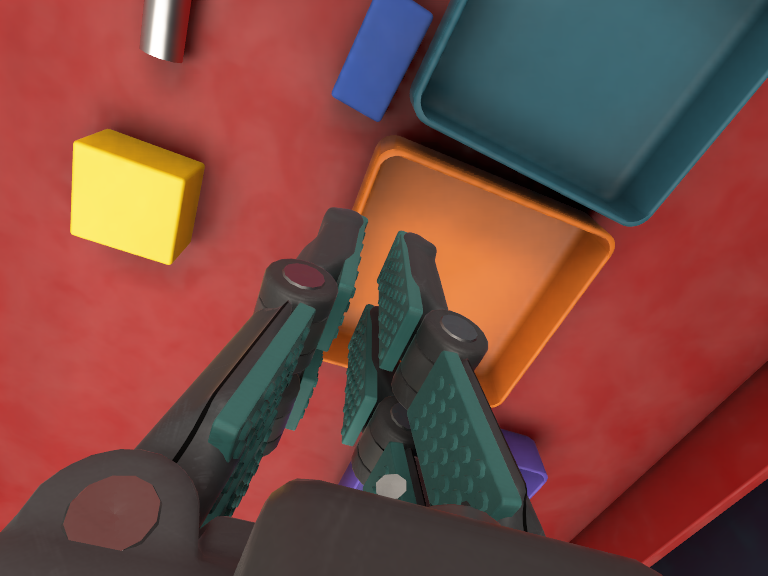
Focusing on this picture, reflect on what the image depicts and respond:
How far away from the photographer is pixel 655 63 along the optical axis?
20.6 cm

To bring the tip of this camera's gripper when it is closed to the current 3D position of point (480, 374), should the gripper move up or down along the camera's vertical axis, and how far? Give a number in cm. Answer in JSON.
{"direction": "down", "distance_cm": 5.2}

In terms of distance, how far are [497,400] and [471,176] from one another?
0.482ft

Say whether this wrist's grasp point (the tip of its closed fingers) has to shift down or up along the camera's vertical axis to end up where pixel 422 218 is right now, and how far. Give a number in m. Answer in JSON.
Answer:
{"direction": "up", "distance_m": 0.047}

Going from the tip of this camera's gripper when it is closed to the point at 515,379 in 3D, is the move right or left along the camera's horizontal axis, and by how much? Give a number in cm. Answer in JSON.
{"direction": "right", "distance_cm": 9.0}

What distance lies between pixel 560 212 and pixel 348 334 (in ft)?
0.477

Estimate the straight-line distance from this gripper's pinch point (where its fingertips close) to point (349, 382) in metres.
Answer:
0.022

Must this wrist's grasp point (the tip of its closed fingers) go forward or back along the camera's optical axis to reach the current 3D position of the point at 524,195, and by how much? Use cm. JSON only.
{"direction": "forward", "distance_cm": 8.0}

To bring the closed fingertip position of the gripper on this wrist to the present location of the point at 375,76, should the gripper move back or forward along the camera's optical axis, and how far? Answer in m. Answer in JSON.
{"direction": "forward", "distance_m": 0.060}

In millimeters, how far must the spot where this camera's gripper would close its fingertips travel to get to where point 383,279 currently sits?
14

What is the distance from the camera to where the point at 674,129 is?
0.709ft

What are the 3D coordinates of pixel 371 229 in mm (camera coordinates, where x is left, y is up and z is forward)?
(7, 33, 248)

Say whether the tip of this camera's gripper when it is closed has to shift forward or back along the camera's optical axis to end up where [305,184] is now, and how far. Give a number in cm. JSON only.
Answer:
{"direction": "forward", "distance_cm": 10.2}

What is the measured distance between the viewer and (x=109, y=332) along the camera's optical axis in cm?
28.7

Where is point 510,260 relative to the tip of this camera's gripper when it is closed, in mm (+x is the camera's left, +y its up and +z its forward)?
(-85, 24, 124)

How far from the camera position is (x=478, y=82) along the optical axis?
0.687 feet

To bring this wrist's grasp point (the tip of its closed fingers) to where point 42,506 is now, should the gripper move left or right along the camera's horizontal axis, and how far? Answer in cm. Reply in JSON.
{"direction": "left", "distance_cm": 2.3}

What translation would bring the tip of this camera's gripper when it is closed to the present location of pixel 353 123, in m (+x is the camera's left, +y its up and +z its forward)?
(0.006, 0.092, 0.086)

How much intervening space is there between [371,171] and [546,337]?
138 mm

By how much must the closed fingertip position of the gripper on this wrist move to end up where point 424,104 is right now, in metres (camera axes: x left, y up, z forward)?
(-0.029, 0.098, 0.077)
